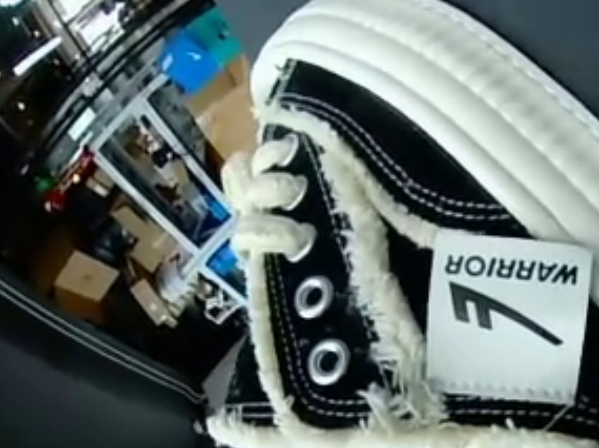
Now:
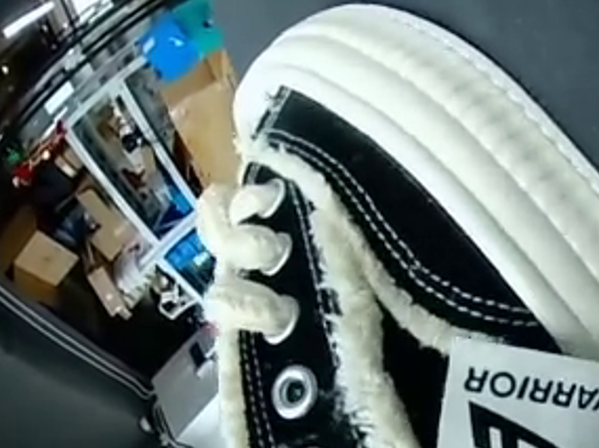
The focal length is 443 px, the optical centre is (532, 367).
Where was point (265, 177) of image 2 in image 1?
[281, 134]
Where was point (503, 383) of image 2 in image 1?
[475, 265]
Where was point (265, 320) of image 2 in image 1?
[287, 243]
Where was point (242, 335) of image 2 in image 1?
[267, 258]
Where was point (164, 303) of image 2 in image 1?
[210, 309]
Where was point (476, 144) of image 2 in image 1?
[453, 79]
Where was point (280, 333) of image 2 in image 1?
[300, 252]
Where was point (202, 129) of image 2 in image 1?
[229, 130]
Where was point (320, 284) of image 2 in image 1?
[333, 210]
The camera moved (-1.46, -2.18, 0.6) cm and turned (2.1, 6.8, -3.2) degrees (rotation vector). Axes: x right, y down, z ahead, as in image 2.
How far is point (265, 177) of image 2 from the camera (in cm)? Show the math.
Same point in image 1: (281, 134)
Lens distortion: too large to triangulate
Depth ≈ 9.6 cm
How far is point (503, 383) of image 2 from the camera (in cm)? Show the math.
Same point in image 1: (475, 265)
Lens distortion: small
Without the rotation = (475, 265) rotated by (-2.1, -6.8, 3.2) degrees = (427, 275)
Parallax in y = 275 - 383 = -108 px
Pixels from centre = 275 - 367 = -92 px
Depth = (focal length · move down - pixels from centre · move ahead) / parallax = (443 · (-2.18) - (-92) · 0.6) / (-108) = (-965.74 - (-55.2)) / (-108) = -910.54 / (-108) = 8.4 cm
